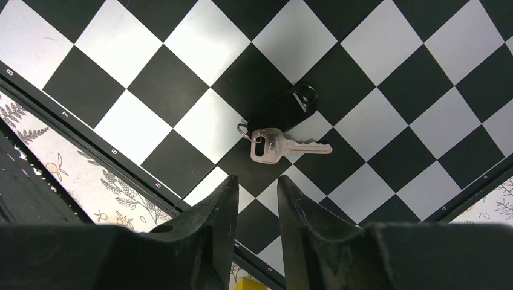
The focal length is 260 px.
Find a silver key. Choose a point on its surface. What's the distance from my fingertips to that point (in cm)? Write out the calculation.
Where the fingertips would meet: at (257, 180), depth: about 14.9 cm
Silver key: at (280, 146), depth: about 16.3 cm
Ahead = object depth - fingertip depth = 16.3 - 14.9 = 1.4 cm
Right of the fingertips: about 1.4 cm
Down from the fingertips: about -1.9 cm
Total distance = sqrt(ahead^2 + right^2 + down^2) = sqrt(1.4^2 + 1.4^2 + (-1.9)^2) = 2.7 cm
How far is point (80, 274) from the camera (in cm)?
3.0
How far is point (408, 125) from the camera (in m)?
0.170
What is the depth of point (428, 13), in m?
0.148
